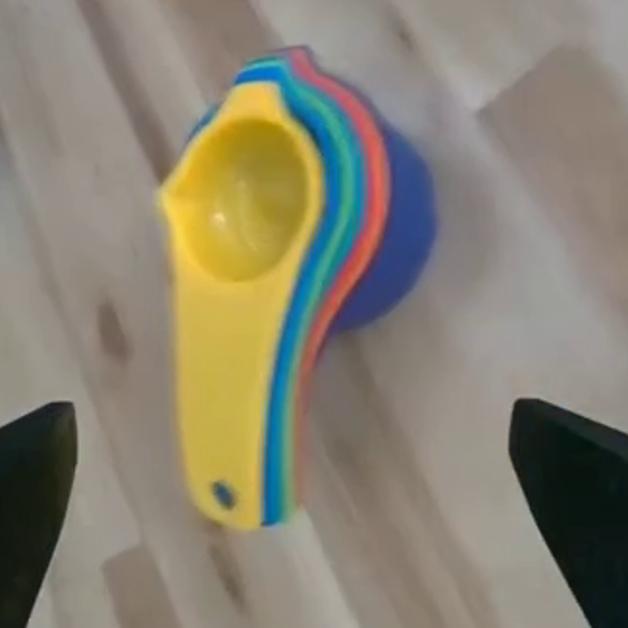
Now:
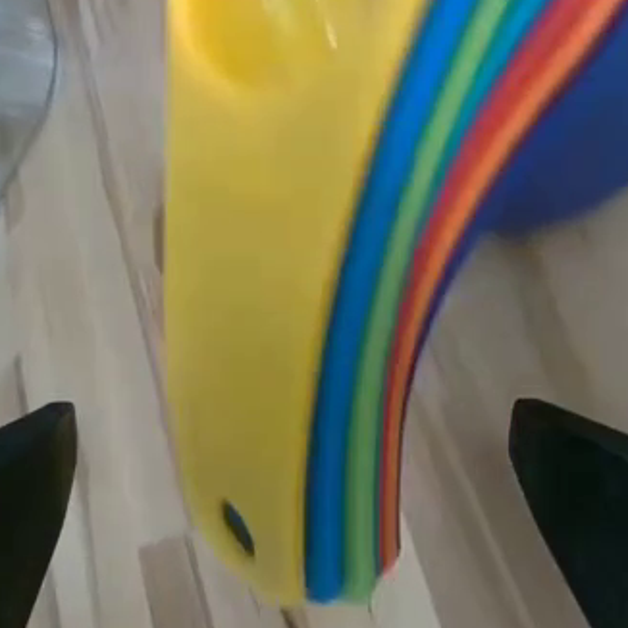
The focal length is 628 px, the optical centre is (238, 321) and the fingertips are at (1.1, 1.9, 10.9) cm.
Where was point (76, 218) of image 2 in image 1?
[21, 317]
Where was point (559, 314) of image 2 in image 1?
[373, 380]
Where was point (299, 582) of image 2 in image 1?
[258, 516]
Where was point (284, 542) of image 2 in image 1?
[251, 494]
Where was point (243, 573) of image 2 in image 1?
[227, 517]
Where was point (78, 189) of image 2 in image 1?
[22, 295]
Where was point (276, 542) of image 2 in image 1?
[247, 495]
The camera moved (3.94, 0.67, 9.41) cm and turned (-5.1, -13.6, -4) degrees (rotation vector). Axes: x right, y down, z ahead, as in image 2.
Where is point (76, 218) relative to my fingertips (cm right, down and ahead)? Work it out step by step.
Match in image 1: (21, 317)
Lens distortion: small
With the camera's turn undone = (21, 317) rotated by (5.1, 13.6, 4) degrees = (180, 253)
Disparity in x = 180 - 76 = 104 px
Pixels from centre = 180 - 238 = -58 px
Depth = (focal length * move right - pixels from centre * move ahead) / disparity = (628 * 3.94 - (-58) * 9.41) / 104 = (2474.32 - (-545.78)) / 104 = 3020.1 / 104 = 29.0 cm
Right of the camera = (x - centre x) * depth / focal length = (76 - 238) * 29.0 / 628 = -7.5 cm
Down from the camera = (y - centre y) * depth / focal length = (218 - 321) * 29.0 / 628 = -4.8 cm
Offset = (right, down, depth) - fingertips = (-7.5, -4.8, 29.0) - (1.1, 1.9, 10.9) = (-8.6, -6.7, 18.1) cm
Is that point where the fingertips would close? no
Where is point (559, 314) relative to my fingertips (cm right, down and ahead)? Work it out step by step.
Match in image 1: (373, 380)
Lens distortion: small, but the shift is too small to rely on once the turn is undone
Depth by eye ~ 12.3 cm
Right of the camera = (x - centre x) * depth / focal length = (559 - 238) * 12.3 / 628 = 6.3 cm
Down from the camera = (y - centre y) * depth / focal length = (314 - 321) * 12.3 / 628 = -0.1 cm
Offset = (right, down, depth) - fingertips = (6.3, -0.1, 12.3) - (1.1, 1.9, 10.9) = (5.2, -2.0, 1.4) cm
Is that point where the fingertips would close? no
